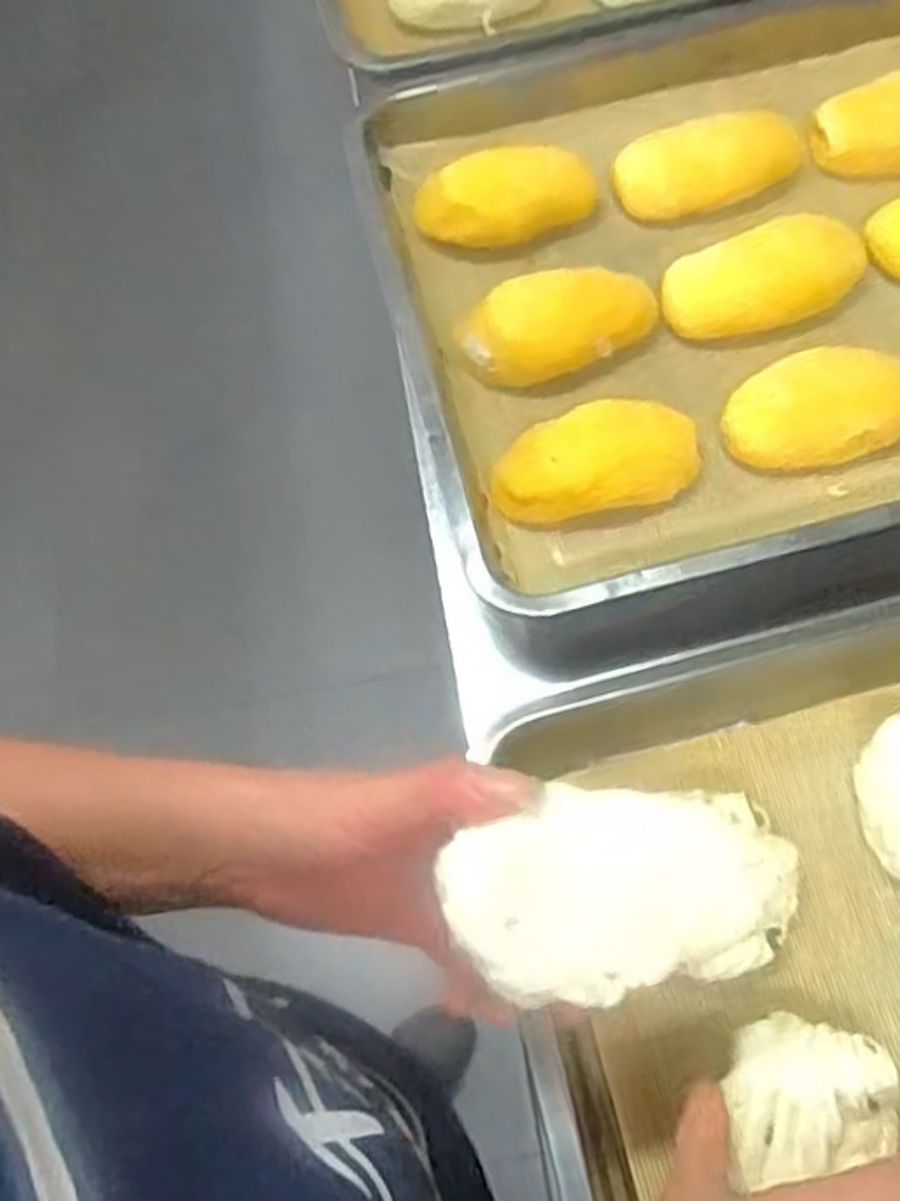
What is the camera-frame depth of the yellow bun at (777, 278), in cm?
65.7
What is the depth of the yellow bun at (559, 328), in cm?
63.3
